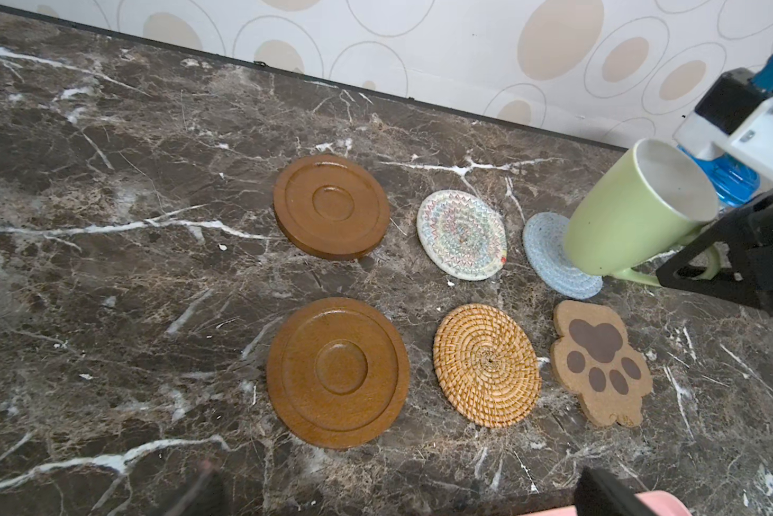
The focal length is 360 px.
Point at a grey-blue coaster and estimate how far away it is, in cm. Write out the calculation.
Location: (544, 247)
Edge pixels: (534, 214), (581, 299)
Span in the image = sqrt((581 - 534)^2 + (299 - 214)^2) = 97 px
Physical span ≈ 10.6 cm
Distance from the camera = focal length * physical span / span in the image = 360 * 10.6 / 97 = 39.3 cm
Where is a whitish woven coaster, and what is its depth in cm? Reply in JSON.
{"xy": [462, 233], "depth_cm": 37.7}
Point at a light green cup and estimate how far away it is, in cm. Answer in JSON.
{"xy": [624, 219], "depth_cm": 30.2}
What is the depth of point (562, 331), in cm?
36.5
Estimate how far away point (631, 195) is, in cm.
29.0
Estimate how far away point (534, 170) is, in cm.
47.6
